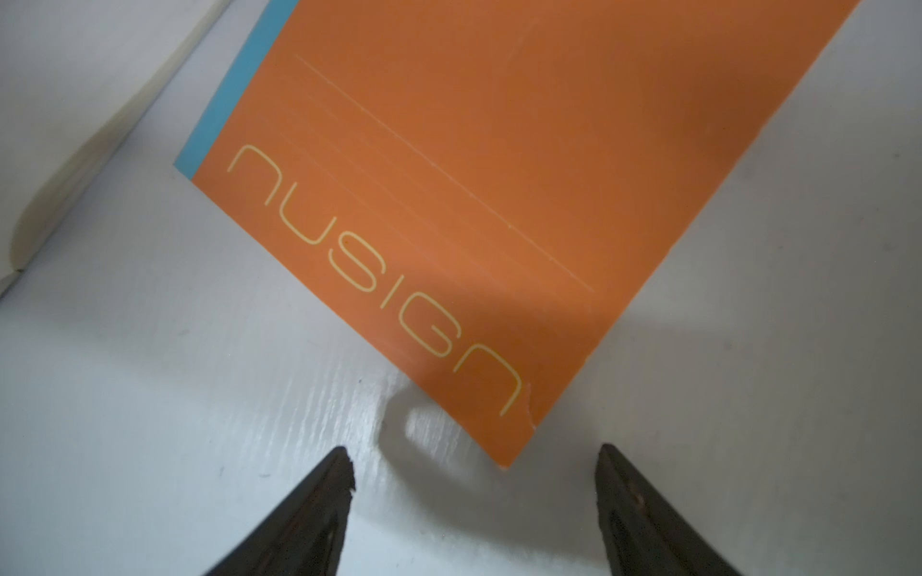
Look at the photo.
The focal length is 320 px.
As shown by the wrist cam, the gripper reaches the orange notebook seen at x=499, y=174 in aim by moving up.
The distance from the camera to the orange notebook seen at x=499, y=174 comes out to 4.0 in.
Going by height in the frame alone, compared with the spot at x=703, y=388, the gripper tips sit lower.
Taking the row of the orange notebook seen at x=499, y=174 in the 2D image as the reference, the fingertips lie below it.
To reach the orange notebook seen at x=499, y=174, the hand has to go right.
